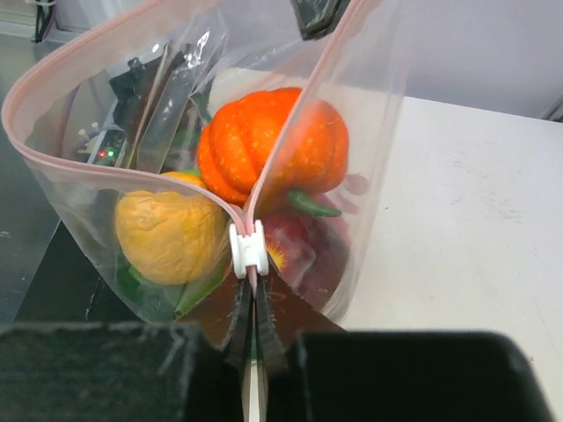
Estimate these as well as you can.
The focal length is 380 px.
**Less than 60 centimetres between the lens and the spot at (554,380)?**
yes

**The spot at (250,275) — depth? Use cm.**
11.2

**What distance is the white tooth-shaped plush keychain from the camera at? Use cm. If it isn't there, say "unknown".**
unknown

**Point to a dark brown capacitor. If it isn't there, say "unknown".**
unknown

**Which has the larger depth value, the spot at (494,244) or the white slider? If it isn't there, say "unknown".**
spot at (494,244)

